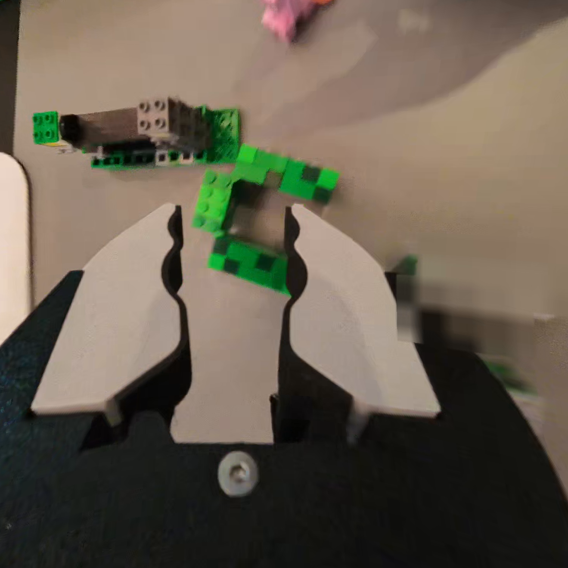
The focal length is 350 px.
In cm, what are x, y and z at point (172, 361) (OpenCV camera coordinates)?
(-2.3, 1.5, 7.0)

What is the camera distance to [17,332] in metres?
0.070

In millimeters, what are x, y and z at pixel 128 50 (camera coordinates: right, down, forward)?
(-102, -154, 194)

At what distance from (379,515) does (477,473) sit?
0.066 ft

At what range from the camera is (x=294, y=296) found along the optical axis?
10.8 cm

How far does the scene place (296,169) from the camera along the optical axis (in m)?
0.159

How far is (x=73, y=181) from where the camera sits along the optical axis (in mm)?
220

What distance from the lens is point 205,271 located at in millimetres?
215

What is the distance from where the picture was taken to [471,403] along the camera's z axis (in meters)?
0.073

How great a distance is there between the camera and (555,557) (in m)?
0.057

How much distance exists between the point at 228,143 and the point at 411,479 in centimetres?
18.1

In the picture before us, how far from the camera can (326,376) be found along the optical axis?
7.2 cm

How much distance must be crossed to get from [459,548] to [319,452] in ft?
0.061

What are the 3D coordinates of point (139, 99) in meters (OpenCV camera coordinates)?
(-0.095, -0.122, 0.200)

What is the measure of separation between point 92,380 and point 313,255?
6.4 centimetres

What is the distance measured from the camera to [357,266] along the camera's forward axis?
0.099 metres

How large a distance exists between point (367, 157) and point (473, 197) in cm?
5.4

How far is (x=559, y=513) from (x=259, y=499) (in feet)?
0.141
